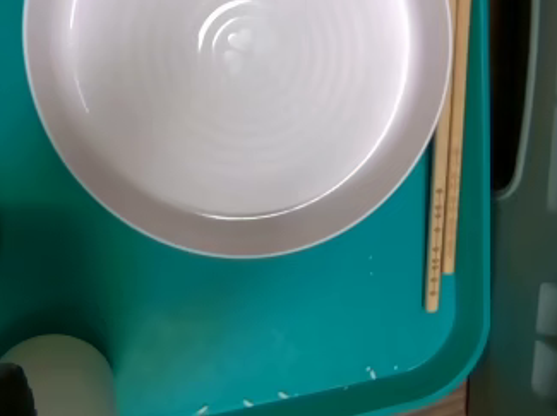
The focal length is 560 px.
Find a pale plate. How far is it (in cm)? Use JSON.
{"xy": [239, 16], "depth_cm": 25.3}
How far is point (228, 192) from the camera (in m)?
0.271
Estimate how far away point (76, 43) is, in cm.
23.7
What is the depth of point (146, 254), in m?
0.272
